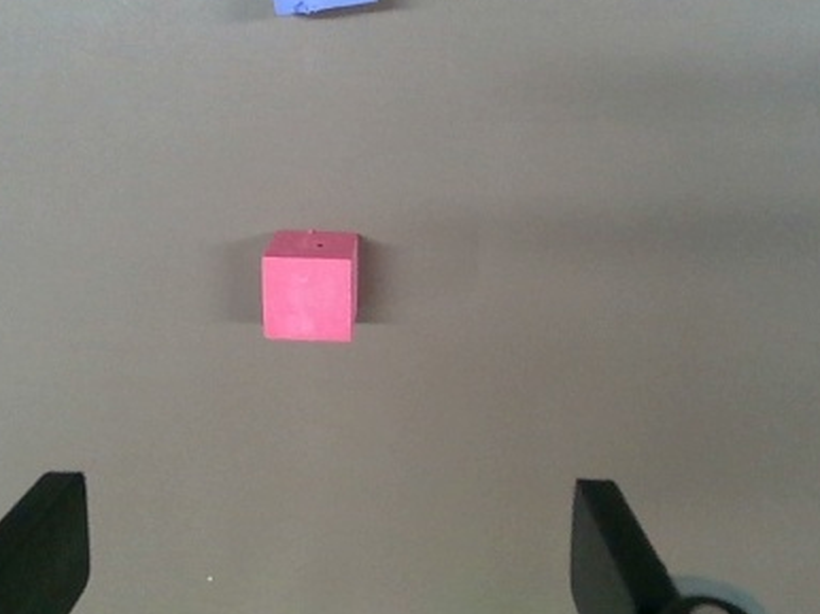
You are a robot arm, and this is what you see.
The pinkish-red cube at pixel [309, 287] left of the gripper? (Y/N) Answer: Y
How far off is the pinkish-red cube at pixel [309, 287] from whoever took this picture? Answer: 55.0 cm
